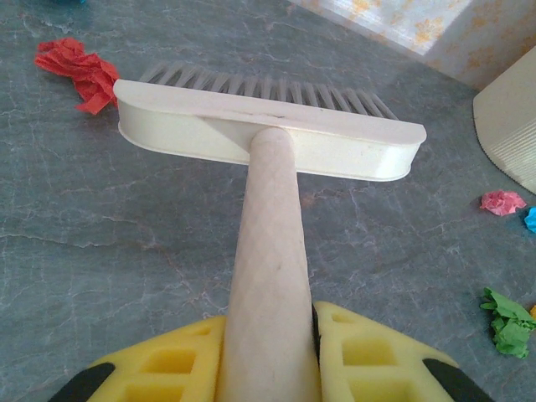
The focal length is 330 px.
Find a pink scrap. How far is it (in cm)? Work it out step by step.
Position in the image: (501, 203)
Edges: (502, 215), (504, 191)
Apparent size = sqrt((504 - 502)^2 + (215 - 191)^2) = 24 px
Actual size: about 3.5 cm
Depth = focal length * actual size / apparent size = 330 * 3.5 / 24 = 48.1 cm
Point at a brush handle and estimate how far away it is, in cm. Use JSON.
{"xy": [269, 360], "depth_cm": 6.8}
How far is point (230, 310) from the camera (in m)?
0.082
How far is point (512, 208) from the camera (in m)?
0.469
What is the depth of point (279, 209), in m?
0.105
